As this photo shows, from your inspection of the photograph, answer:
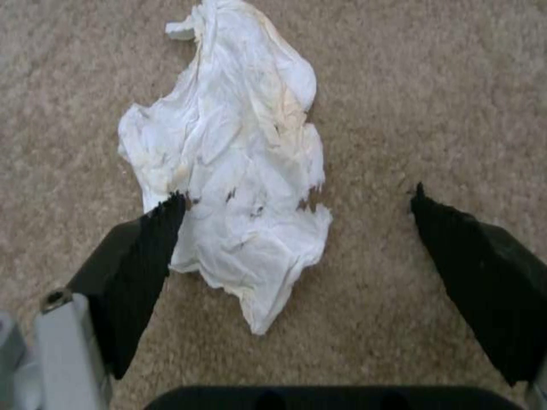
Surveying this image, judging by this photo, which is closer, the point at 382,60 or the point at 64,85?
the point at 382,60

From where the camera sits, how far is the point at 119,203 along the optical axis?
0.130m

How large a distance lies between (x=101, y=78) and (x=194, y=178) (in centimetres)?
8.3

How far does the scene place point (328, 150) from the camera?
12.7 centimetres

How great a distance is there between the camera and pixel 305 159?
0.121 m

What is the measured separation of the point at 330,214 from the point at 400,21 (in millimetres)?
86

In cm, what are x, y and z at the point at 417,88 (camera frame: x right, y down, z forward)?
(6.6, -4.1, 12.9)

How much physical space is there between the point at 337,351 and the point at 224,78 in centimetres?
10.3

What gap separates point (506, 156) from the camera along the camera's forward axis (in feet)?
0.373

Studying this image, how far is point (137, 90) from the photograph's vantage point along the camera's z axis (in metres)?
0.150

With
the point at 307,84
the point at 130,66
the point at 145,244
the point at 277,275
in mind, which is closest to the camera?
the point at 145,244

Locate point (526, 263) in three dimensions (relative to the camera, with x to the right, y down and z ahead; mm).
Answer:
(67, 12, 73)

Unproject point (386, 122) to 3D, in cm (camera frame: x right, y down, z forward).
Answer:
(5.1, -2.9, 12.7)

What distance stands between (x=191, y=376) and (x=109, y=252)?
5.2 cm

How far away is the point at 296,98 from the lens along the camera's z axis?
0.132m

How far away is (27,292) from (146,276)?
8.0cm

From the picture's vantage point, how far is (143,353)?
0.112 meters

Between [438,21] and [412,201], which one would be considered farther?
[438,21]

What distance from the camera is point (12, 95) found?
0.161 metres

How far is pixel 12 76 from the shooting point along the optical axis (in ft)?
0.543

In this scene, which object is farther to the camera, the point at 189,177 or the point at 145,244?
the point at 189,177

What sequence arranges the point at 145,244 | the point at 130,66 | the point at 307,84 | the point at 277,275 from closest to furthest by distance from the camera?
the point at 145,244 → the point at 277,275 → the point at 307,84 → the point at 130,66

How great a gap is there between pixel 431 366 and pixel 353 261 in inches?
1.53
